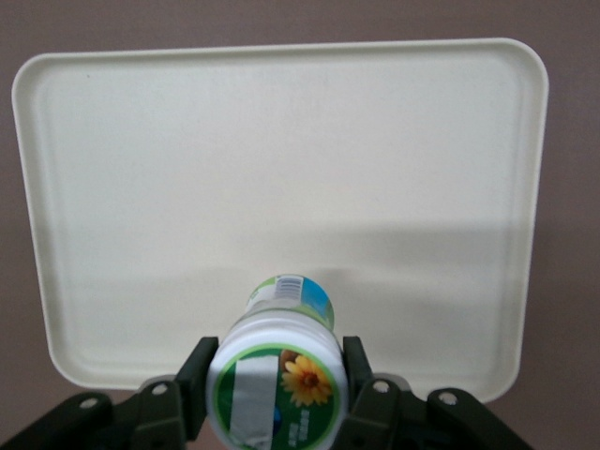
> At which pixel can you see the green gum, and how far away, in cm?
x=277, y=375, 13.0 centimetres
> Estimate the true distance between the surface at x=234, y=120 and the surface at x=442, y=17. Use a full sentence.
The 3D distance between the surface at x=234, y=120 and the surface at x=442, y=17 comes to 16.3 centimetres.
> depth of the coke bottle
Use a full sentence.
I don't see any coke bottle in this image.
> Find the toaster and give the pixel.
I can't find the toaster in this picture.
